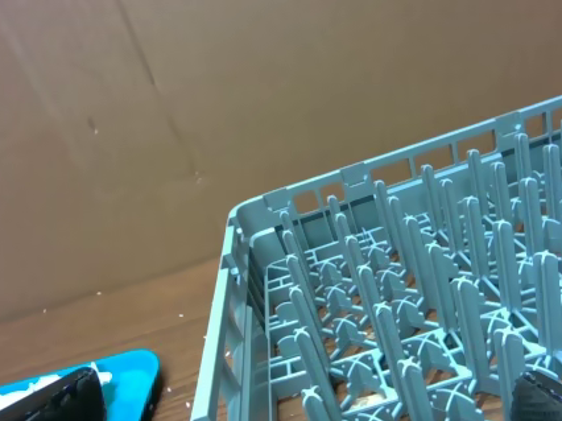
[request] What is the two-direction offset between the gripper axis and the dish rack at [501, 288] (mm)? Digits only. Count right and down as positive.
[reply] (152, 105)
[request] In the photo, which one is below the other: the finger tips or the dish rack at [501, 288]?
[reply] the finger tips
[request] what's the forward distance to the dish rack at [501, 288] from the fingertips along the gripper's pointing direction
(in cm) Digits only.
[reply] 21.6
